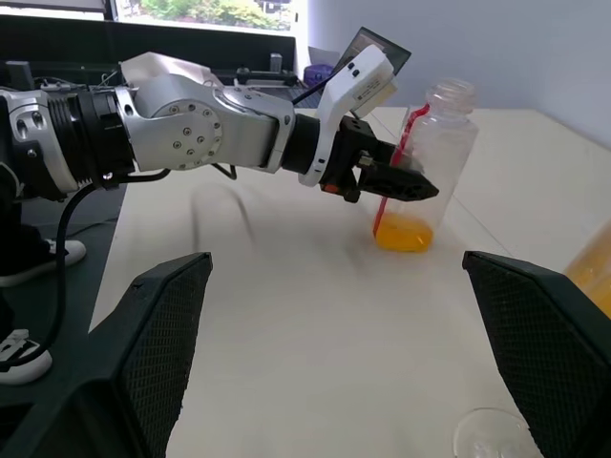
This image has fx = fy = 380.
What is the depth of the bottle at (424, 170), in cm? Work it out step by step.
Physical size ≈ 15.9 cm
Edges: (392, 249), (462, 81)
Apparent size = √((462 - 392)² + (249 - 81)²) = 182 px
Distance from the camera = focal length · physical size / apparent size = 380 · 15.9 / 182 = 33.2 cm
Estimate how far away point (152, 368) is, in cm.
6.5
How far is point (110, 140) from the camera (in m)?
0.250
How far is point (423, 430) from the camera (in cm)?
22.4
